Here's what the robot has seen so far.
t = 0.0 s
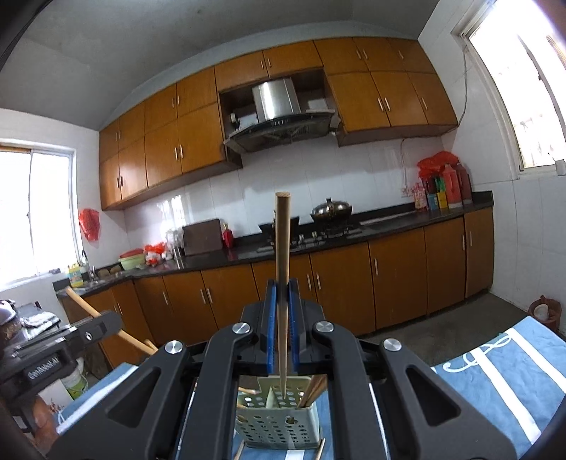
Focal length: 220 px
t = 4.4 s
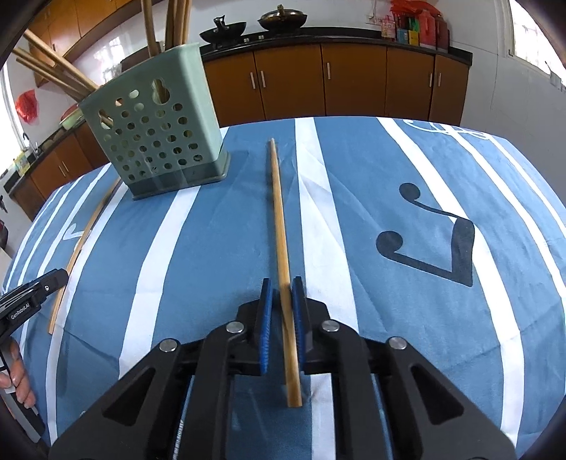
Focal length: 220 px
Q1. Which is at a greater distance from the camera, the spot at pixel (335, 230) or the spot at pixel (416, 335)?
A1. The spot at pixel (335, 230)

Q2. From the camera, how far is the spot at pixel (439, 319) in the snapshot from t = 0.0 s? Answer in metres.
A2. 1.24 m

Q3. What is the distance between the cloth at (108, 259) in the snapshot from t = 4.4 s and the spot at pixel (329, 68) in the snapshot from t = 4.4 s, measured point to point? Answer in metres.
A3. 1.35 m

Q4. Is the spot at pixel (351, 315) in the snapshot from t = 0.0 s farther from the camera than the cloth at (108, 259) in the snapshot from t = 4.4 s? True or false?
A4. True

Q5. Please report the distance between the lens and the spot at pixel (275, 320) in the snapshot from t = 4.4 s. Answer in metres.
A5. 0.12 m

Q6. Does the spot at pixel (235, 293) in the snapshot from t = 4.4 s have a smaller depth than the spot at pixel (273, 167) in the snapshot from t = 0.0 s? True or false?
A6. True

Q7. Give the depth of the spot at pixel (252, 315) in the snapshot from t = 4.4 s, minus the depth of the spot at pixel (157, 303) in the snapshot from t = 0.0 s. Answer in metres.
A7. -1.46 m

